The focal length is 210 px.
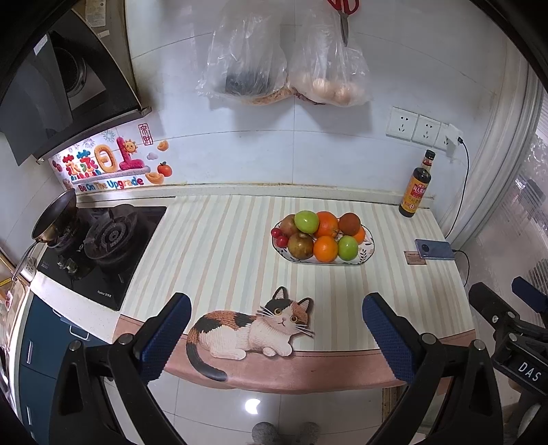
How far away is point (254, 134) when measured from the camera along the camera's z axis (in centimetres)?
54.1

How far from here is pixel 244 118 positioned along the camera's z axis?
1.658ft

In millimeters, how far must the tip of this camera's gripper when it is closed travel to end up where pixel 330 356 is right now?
344

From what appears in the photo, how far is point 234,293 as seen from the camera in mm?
472

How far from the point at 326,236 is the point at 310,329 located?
21.6 cm

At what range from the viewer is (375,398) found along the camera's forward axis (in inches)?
31.71

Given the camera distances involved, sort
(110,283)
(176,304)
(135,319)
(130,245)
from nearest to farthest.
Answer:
(176,304), (135,319), (110,283), (130,245)

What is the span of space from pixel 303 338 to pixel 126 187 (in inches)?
33.81

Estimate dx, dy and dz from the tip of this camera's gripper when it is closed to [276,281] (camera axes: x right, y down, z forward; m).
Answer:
(0.003, 0.083, 0.361)

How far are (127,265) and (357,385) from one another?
677 mm

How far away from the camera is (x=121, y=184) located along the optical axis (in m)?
0.693

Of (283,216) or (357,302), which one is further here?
(283,216)

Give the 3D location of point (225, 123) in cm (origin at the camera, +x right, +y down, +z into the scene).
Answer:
(-13.9, -30.4, 51.5)

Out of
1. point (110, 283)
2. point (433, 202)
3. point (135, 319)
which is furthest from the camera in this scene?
point (433, 202)

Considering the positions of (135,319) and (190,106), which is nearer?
(135,319)

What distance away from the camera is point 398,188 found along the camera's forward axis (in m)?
0.629

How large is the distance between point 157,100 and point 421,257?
2.950 feet

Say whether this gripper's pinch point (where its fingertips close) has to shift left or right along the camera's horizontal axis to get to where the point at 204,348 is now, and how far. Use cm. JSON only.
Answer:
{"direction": "left", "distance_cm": 15.1}

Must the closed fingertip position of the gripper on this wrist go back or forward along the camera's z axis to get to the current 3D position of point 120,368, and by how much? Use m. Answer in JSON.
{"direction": "back", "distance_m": 0.083}

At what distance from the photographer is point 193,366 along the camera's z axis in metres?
0.353

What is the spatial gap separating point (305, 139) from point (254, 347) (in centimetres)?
53.8

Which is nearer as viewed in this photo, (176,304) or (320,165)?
(176,304)

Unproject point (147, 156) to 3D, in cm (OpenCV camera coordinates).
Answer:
(-44.6, -26.5, 59.6)

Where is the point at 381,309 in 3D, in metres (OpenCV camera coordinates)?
(0.053, 0.039, 0.091)

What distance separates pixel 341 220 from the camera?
500mm

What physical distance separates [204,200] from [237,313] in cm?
41.8

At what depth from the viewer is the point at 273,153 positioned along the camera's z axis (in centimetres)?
58.8
